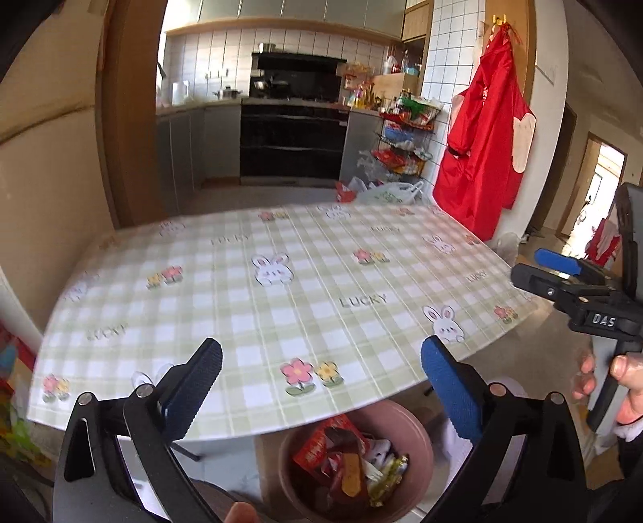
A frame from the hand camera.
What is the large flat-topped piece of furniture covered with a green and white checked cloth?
A table

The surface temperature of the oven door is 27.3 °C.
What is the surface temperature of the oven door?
27.3 °C

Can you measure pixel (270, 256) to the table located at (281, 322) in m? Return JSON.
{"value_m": 0.175}

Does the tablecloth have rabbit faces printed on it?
Yes, the tablecloth has rabbit faces on it.

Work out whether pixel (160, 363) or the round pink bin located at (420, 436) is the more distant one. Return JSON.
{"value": "round pink bin located at (420, 436)"}

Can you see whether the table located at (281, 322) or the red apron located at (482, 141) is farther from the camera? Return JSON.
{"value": "red apron"}

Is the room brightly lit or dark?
Brightly lit

